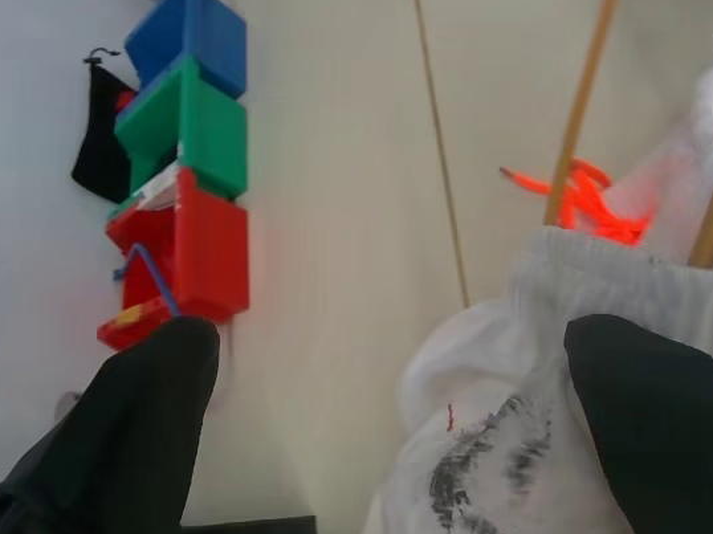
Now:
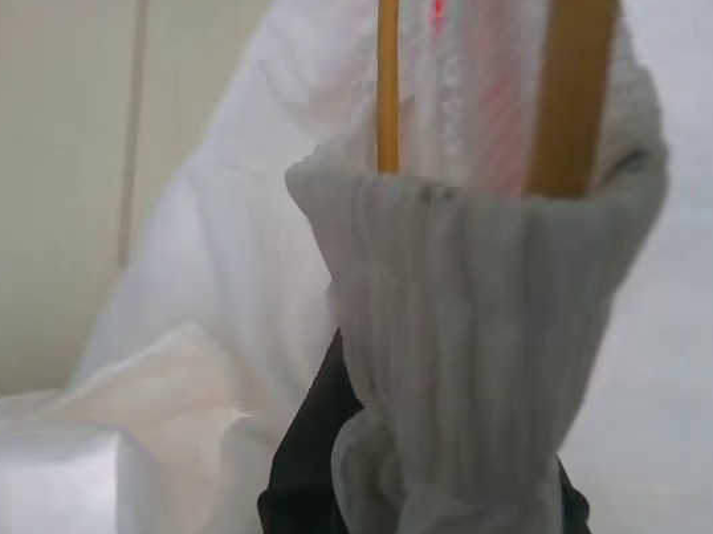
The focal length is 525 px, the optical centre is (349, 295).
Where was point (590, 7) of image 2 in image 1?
moved
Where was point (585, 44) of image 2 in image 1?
moved
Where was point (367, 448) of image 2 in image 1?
moved
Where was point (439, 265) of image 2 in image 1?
moved
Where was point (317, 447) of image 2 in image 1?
on the gripper
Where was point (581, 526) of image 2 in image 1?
on the gripper
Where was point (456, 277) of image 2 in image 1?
moved
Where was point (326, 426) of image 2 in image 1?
on the gripper
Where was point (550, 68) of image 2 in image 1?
moved
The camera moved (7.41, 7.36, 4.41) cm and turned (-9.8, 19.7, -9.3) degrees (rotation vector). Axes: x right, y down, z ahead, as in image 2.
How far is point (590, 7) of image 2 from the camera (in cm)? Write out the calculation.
Match in image 1: it moved, so can't triangulate
Depth ≈ 7.0 cm
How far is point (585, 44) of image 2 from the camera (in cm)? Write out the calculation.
Match in image 1: it moved, so can't triangulate
Depth ≈ 7.0 cm
